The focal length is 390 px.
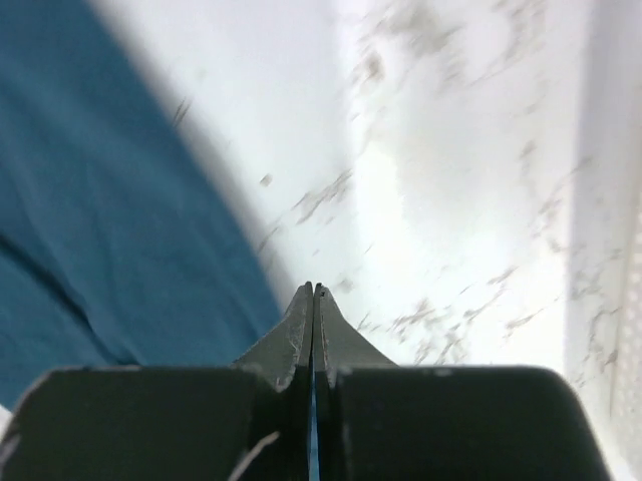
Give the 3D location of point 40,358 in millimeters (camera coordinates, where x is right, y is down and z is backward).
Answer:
(-182, 76, -253)

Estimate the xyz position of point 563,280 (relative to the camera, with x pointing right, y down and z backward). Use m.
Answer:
(0.143, 0.023, -0.228)

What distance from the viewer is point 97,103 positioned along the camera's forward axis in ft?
0.65

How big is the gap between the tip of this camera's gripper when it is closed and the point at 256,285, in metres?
0.09

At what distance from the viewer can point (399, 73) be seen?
196mm

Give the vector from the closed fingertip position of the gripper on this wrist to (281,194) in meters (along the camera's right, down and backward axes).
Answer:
(-0.019, -0.047, -0.070)

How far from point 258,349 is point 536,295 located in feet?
0.66

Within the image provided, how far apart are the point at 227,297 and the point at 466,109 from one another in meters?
0.17

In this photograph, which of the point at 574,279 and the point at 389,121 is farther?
the point at 574,279

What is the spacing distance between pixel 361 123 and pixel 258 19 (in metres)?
0.07

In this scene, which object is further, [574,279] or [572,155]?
[574,279]

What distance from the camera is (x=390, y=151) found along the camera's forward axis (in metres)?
0.21

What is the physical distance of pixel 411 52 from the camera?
0.19 m

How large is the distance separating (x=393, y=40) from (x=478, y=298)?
0.15m

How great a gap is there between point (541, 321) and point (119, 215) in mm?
254

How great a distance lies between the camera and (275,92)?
0.20 m

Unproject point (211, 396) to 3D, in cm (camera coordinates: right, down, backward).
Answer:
(-0.9, 1.3, -3.2)

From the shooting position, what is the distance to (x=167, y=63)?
0.20m

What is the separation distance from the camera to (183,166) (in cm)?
21.0

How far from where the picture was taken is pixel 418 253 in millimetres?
226

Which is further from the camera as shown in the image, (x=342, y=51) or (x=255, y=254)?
(x=255, y=254)

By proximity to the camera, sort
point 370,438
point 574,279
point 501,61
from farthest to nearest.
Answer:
point 574,279, point 501,61, point 370,438

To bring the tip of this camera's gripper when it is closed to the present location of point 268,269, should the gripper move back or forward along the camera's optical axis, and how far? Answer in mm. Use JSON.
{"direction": "forward", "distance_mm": 84}

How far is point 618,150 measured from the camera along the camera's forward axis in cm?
20.3

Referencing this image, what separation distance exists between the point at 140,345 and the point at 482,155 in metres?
0.23

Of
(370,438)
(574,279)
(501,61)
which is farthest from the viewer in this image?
(574,279)

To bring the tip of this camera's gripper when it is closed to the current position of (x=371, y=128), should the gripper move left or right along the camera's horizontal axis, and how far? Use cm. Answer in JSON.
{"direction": "right", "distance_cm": 2.9}
